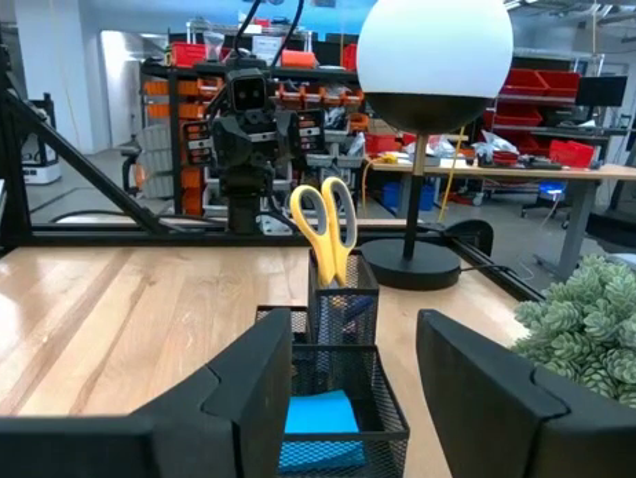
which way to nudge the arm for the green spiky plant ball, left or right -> Right.
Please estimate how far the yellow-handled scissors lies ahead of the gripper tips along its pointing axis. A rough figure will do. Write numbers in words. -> Twenty-seven centimetres.
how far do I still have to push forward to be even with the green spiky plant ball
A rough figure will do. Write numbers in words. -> Thirteen centimetres.
